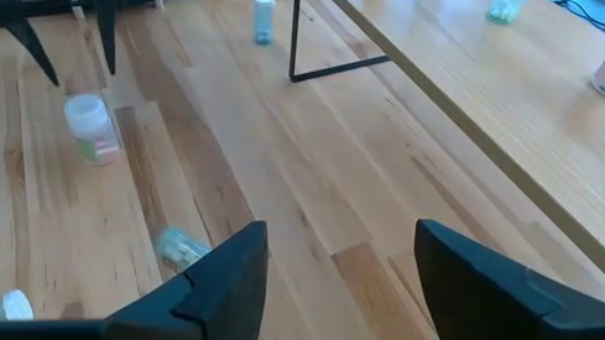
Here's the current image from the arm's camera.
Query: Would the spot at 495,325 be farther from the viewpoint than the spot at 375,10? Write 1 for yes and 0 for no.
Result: 0
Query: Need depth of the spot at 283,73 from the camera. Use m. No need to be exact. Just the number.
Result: 0.50
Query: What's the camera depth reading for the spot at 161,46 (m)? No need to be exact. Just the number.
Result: 0.51
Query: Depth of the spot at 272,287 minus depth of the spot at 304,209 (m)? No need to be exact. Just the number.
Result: -0.05
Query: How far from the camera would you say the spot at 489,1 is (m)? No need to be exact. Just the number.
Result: 0.36
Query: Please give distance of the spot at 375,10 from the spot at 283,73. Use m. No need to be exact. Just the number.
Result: 0.19
